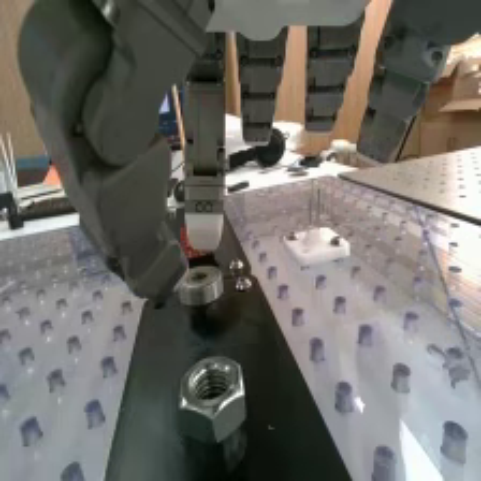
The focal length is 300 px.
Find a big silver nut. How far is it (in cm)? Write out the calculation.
Pixel: (205, 409)
Edges: (179, 399), (243, 399)
Span in the image = 243 − 179 = 64 px
Physical span ≈ 1.8 cm
Distance = focal length × physical span ÷ span in the image = 300 × 1.8 ÷ 64 = 8.4 cm
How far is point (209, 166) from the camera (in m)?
0.141
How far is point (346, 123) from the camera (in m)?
2.677
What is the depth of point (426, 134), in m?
2.852
